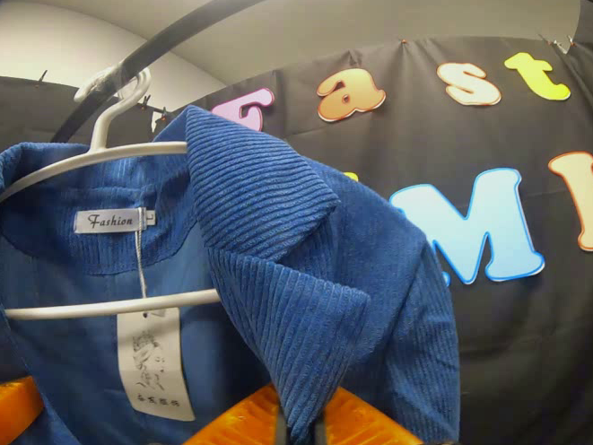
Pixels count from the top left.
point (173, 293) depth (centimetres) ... 15
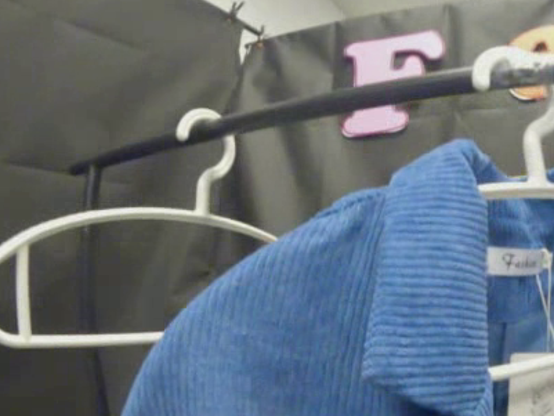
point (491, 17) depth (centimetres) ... 97
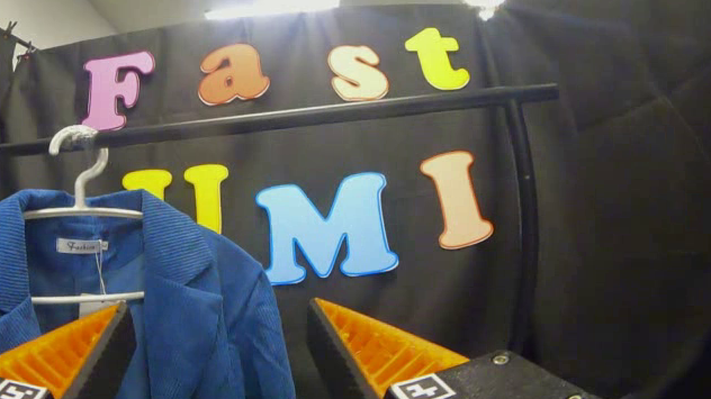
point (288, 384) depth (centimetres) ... 40
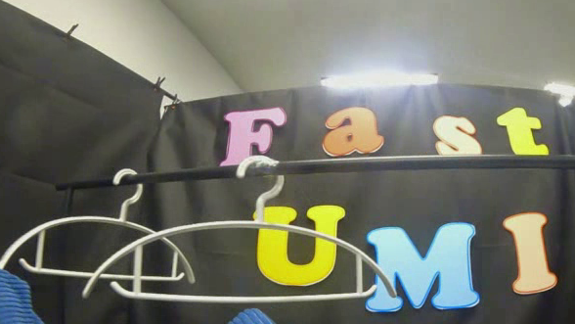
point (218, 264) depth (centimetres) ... 101
